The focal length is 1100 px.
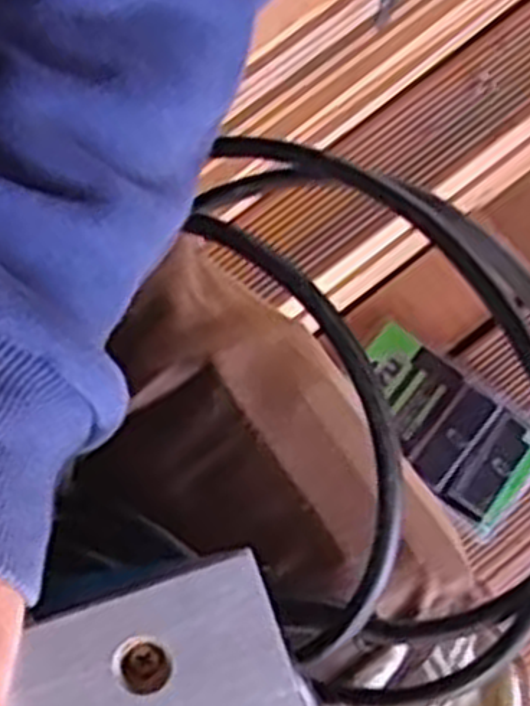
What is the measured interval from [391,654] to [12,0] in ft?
0.74

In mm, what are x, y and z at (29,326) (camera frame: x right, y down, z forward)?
(-52, -6, 238)

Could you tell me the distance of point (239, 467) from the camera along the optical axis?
36.0 cm

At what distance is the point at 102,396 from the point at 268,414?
0.11 metres

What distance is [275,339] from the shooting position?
39.8cm

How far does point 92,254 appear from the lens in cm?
26.0

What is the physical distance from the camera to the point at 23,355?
0.24 meters

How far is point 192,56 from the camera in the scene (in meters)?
0.29

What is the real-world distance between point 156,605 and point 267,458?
0.11m

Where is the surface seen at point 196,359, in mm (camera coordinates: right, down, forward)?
(-24, 2, 372)

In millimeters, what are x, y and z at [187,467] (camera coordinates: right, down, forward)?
(-26, 37, 362)

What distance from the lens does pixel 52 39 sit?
26.6 cm

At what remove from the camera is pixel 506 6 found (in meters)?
0.80

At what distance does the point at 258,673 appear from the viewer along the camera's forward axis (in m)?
0.26

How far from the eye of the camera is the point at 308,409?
37.4 cm
